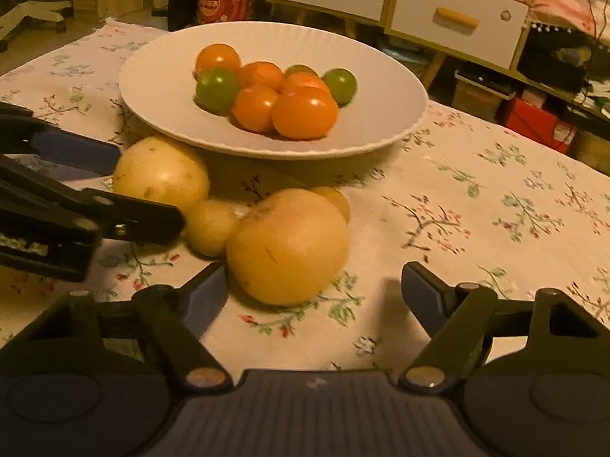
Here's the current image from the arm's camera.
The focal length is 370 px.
Relative to the orange fruit at x=305, y=113, the larger tan fruit at x=288, y=248 in camera depth is closer.
Since the white plate at x=158, y=84 won't move, the orange fruit at x=305, y=113 must go to the left in the image to meet it.
toward the white plate at x=158, y=84, the camera-relative depth direction for the larger tan fruit at x=288, y=248: farther
Relative to the white plate at x=158, y=84, the larger tan fruit at x=288, y=248 is on the right in the image.
The orange fruit at x=305, y=113 is the target; the vertical direction the larger tan fruit at x=288, y=248 needs to travel in the image is up.
